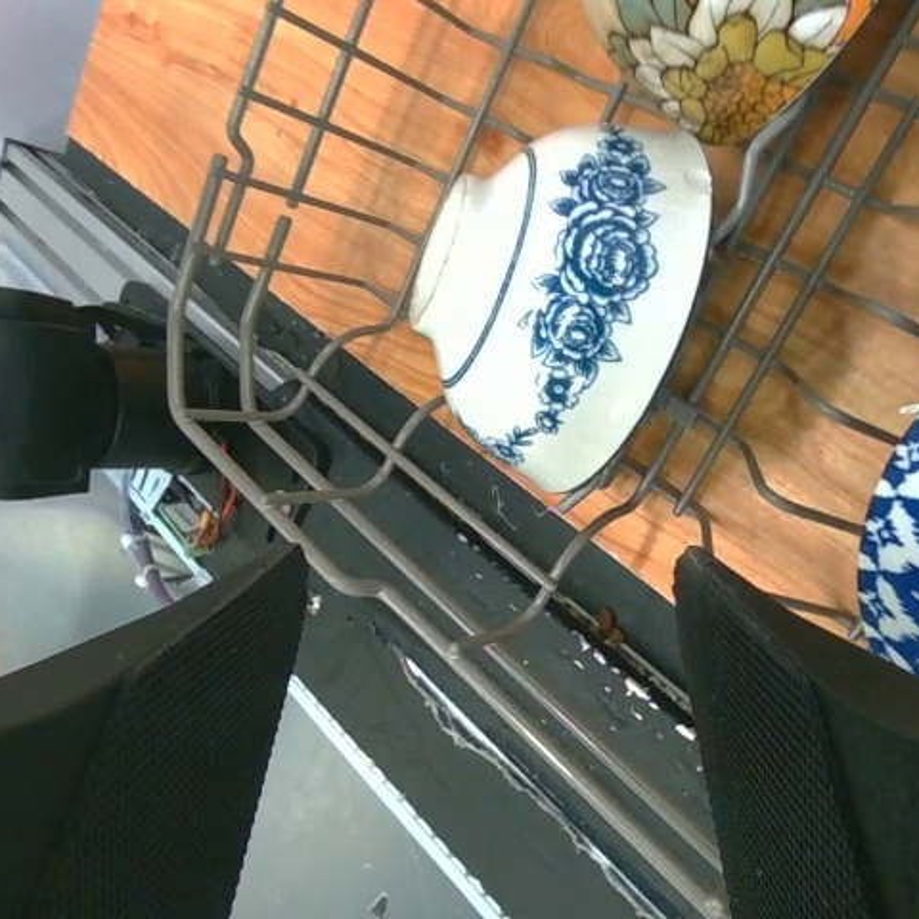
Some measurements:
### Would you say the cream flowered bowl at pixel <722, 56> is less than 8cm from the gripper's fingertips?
no

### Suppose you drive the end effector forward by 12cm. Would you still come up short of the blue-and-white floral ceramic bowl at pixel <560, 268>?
no

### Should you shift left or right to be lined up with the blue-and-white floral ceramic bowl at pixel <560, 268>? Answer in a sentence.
To bring the tool in line with the blue-and-white floral ceramic bowl at pixel <560, 268>, nudge it right.

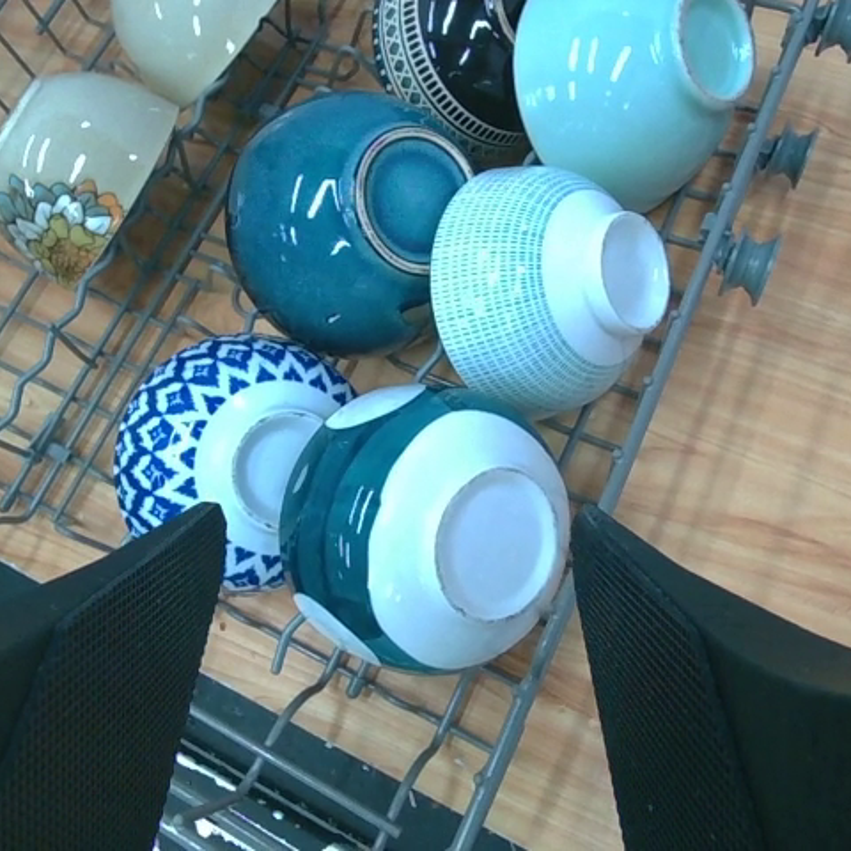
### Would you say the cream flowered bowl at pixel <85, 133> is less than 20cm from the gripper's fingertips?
no

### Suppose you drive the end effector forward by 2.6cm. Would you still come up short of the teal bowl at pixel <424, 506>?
yes

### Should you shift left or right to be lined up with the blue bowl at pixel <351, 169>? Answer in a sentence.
To bring the tool in line with the blue bowl at pixel <351, 169>, nudge it left.

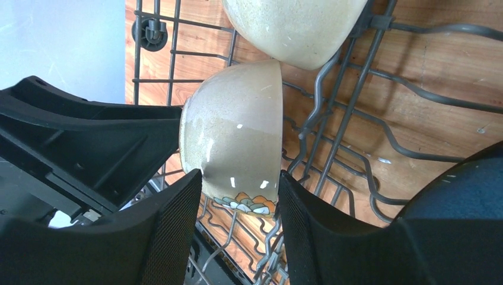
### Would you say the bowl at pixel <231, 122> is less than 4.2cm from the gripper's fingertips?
yes

